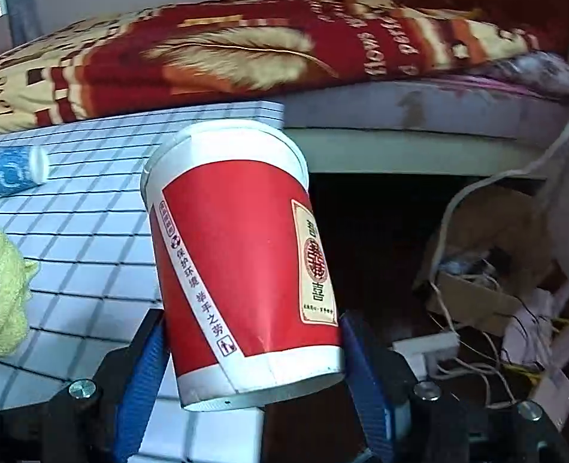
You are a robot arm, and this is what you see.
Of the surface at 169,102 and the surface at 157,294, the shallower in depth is the surface at 157,294.
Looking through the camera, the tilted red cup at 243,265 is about 9.3 cm away.
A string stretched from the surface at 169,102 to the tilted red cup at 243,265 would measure 57.0 cm.
